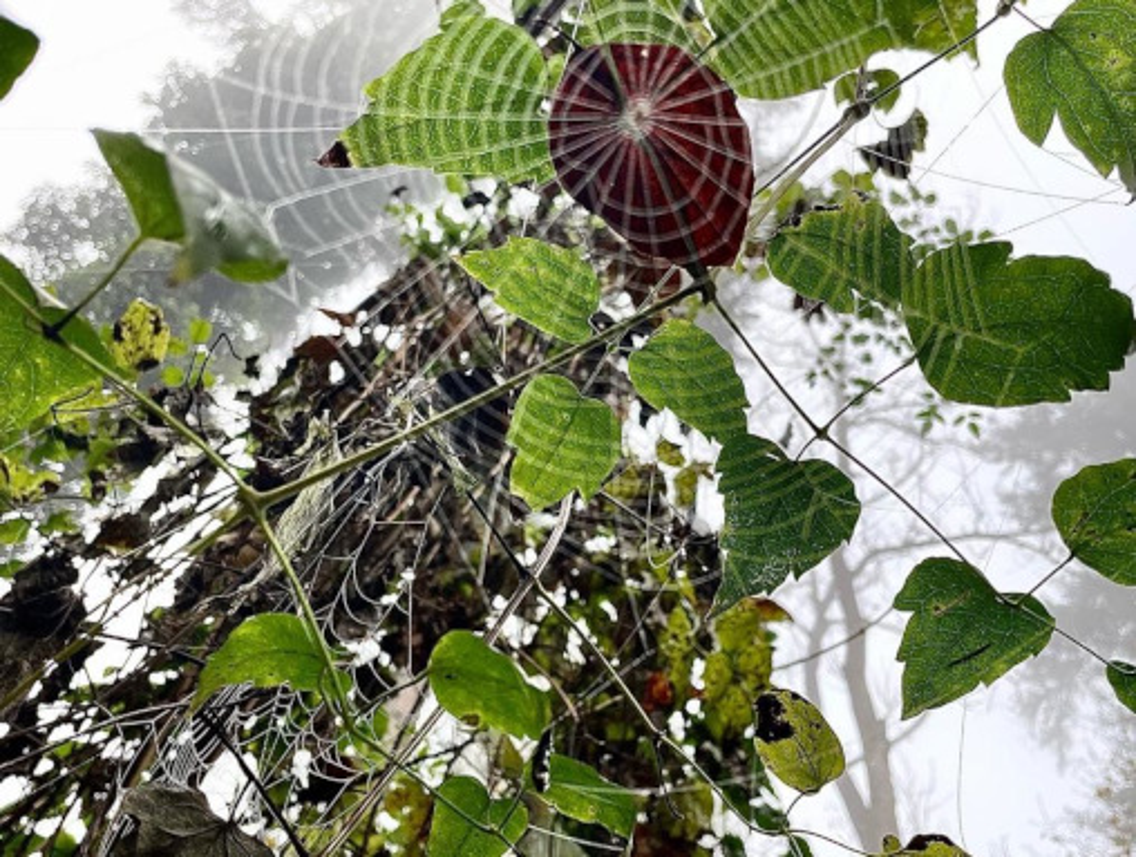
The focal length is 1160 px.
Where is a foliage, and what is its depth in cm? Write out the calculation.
Location: (962, 632)
Edges: (904, 670), (1034, 598)
Size in pixels = √((1034 − 904)² + (670 − 598)²) = 149 px
Physical size ≈ 4.6 cm
Depth = focal length × physical size / size in pixels = 1160 × 4.6 / 149 = 35.8 cm
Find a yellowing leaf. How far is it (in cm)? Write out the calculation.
Location: (797, 741)
Edges: (763, 694), (824, 784)
Size in pixels = √((824 − 763)² + (784 − 694)²) = 109 px
Physical size ≈ 4.4 cm
Depth = focal length × physical size / size in pixels = 1160 × 4.4 / 109 = 46.8 cm
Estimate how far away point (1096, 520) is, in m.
0.377
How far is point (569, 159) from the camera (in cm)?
32.0
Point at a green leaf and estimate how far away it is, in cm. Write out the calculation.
Location: (459, 106)
Edges: (325, 157), (546, 83)
Size in pixels = √((546 − 325)² + (157 − 83)²) = 233 px
Physical size ≈ 6.7 cm
Depth = focal length × physical size / size in pixels = 1160 × 6.7 / 233 = 33.4 cm
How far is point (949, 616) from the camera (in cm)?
36.1
